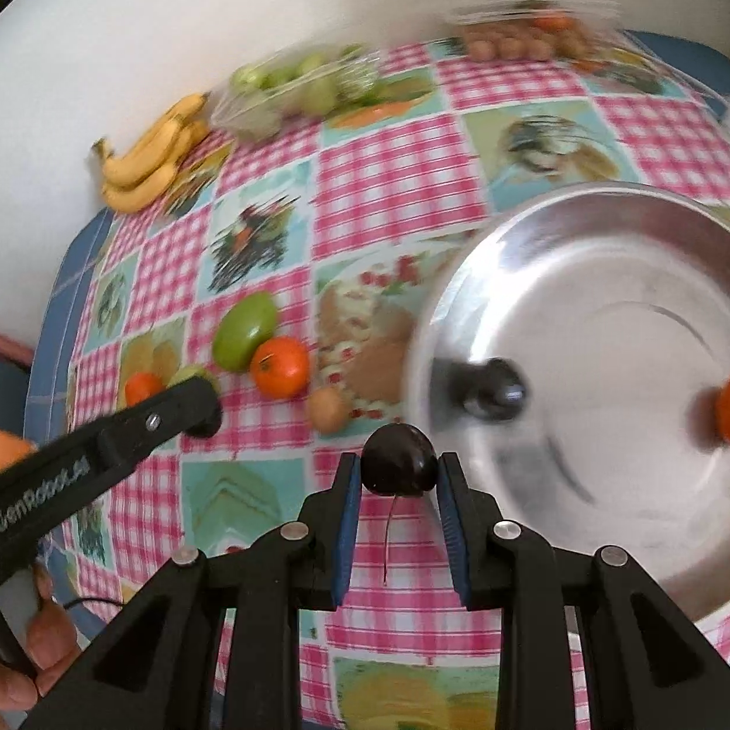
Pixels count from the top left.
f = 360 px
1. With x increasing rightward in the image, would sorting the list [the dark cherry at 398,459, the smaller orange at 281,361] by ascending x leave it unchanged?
no
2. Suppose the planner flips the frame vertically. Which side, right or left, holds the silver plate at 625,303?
right
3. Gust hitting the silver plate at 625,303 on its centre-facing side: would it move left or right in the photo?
right
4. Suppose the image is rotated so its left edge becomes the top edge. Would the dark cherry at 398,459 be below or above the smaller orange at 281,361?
below
